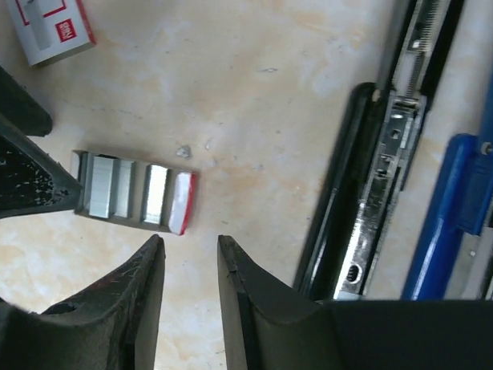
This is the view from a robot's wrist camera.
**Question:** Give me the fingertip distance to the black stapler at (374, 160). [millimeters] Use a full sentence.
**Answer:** The gap between the jaw tips and the black stapler at (374, 160) is about 93 millimeters.

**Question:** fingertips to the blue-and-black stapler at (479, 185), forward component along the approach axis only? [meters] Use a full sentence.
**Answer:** Only counting the approach direction, the blue-and-black stapler at (479, 185) is forward of the fingertip plane by 0.028 meters.

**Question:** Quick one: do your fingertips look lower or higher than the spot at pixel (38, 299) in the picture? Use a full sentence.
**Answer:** In the picture, the fingertips appear higher than the spot at pixel (38, 299).

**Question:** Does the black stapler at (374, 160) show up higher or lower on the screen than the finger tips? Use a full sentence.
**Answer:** In the photo, the black stapler at (374, 160) appears higher than the finger tips.

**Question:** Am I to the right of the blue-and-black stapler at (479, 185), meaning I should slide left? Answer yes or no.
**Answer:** no

